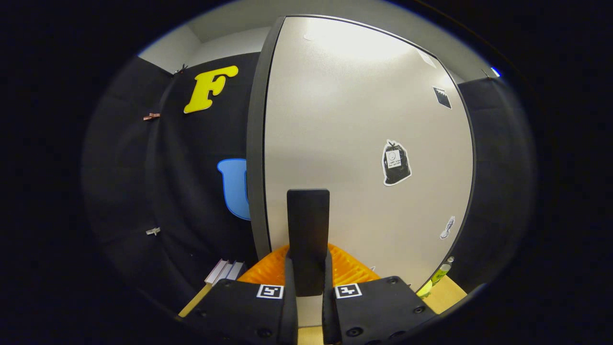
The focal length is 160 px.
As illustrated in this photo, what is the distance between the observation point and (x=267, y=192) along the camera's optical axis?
13.4 centimetres

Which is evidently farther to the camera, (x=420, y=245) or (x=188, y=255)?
(x=188, y=255)

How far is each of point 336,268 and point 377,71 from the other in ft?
0.783

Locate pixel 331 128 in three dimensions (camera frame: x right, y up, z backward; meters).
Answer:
(0.020, 0.053, -0.137)

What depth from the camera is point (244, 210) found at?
64.1cm

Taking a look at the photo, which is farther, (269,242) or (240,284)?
(269,242)

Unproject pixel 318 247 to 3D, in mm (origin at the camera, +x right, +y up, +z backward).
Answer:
(7, -59, -108)

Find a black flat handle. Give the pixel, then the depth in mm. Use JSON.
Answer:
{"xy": [308, 215], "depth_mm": 105}

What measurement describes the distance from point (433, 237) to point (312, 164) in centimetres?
23.9

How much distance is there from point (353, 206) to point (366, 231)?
3.9 centimetres

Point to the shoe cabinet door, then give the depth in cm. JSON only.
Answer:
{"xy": [345, 119], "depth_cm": 13.8}

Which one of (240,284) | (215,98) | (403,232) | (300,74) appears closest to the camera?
(240,284)

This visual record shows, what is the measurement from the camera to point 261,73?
117 mm

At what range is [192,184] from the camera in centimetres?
58.6

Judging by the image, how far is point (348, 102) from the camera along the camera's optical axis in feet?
0.447

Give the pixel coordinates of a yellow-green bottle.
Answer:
(440, 275)

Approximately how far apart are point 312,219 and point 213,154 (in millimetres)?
676

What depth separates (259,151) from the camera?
0.423ft

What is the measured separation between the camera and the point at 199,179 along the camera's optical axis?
23.40 inches

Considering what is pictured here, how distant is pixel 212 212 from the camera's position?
2.021 ft
